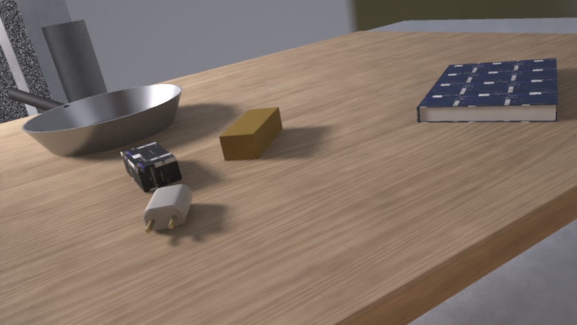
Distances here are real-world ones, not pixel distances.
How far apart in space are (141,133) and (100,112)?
0.660ft

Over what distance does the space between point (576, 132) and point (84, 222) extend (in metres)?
0.472

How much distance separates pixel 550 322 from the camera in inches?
40.45

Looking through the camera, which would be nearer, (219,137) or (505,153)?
(505,153)

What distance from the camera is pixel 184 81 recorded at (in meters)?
1.047

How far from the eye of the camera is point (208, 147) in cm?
56.8

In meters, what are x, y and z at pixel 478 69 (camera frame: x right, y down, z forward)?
(0.262, -0.129, 0.625)

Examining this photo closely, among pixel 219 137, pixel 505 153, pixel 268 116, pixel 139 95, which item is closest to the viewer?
pixel 505 153

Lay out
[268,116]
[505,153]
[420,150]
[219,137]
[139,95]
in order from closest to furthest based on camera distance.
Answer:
1. [505,153]
2. [420,150]
3. [219,137]
4. [268,116]
5. [139,95]

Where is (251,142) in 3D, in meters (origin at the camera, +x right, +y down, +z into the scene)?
(-0.041, -0.022, 0.495)

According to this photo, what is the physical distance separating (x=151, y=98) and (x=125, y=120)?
198 mm

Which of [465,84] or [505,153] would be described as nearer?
[505,153]

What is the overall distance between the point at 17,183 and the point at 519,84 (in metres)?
0.623

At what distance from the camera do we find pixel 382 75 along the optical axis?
77.2 cm

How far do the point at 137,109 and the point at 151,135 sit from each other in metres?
0.168

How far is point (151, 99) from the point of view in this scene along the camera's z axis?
0.798m

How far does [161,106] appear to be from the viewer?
64.8 cm

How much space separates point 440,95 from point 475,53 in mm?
321

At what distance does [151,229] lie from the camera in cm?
36.8

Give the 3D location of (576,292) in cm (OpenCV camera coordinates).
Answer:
(70.1, 31.6, 109.9)

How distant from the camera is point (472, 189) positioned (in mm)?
359

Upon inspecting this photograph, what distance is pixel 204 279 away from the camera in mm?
308

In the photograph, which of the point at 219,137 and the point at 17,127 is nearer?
the point at 219,137
